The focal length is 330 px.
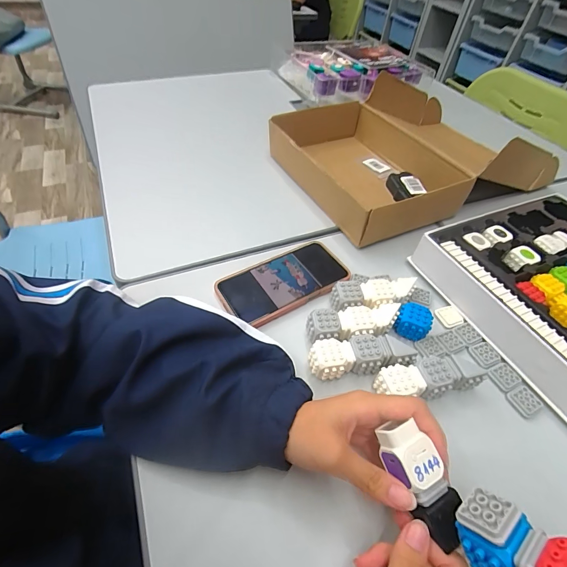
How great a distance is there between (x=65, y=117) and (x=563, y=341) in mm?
2378

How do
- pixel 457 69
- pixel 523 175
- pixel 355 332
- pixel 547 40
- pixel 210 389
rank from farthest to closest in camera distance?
1. pixel 457 69
2. pixel 547 40
3. pixel 523 175
4. pixel 355 332
5. pixel 210 389

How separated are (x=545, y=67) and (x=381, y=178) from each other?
167.5cm

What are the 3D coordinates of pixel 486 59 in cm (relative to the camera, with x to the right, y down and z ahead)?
(108.5, -119.7, 174.3)

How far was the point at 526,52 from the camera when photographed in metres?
1.573

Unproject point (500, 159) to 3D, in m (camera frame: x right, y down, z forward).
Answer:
(0.320, -0.183, 0.479)

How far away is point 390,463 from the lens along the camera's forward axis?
238mm

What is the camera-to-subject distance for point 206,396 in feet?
0.900

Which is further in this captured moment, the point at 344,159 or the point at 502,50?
the point at 502,50

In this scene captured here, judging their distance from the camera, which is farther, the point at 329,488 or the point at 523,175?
the point at 523,175

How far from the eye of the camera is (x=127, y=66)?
45.89 inches

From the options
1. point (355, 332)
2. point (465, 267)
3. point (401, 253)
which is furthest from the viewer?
point (401, 253)

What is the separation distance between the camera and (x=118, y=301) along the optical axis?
322 mm

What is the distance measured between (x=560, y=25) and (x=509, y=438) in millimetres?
1982

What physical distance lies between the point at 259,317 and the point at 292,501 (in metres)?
0.190

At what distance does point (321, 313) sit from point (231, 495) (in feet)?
0.626

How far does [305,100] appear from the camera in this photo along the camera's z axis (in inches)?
32.22

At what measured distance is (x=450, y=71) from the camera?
1935mm

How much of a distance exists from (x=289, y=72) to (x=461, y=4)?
1604mm

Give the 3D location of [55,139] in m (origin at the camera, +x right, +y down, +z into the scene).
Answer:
(-1.300, -0.818, 1.855)

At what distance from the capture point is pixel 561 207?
0.498 meters

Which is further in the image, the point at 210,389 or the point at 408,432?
the point at 210,389

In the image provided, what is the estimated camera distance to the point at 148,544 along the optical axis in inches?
9.95
